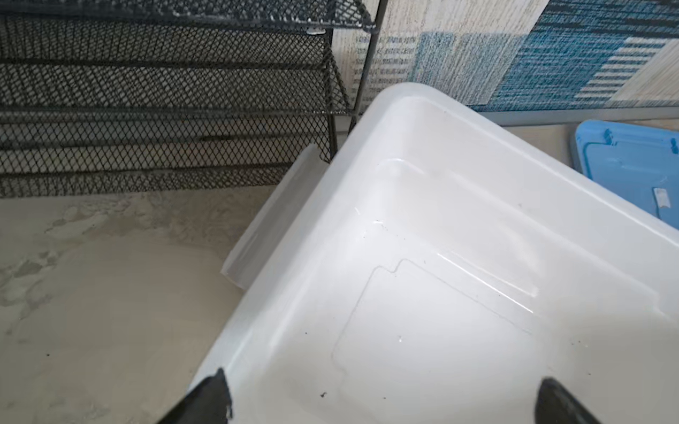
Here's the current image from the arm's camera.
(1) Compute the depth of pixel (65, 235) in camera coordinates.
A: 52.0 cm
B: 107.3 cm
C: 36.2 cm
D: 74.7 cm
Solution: C
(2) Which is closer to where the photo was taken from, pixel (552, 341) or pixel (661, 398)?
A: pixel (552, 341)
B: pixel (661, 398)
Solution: B
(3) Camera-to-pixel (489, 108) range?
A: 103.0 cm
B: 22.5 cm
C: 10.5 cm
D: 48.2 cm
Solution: D
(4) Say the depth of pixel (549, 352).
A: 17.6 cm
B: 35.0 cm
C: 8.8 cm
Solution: B
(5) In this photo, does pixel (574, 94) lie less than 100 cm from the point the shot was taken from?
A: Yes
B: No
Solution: A
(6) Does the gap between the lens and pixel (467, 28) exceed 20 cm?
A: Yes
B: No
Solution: A
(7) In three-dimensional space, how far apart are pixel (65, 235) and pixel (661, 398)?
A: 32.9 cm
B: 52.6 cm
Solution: B
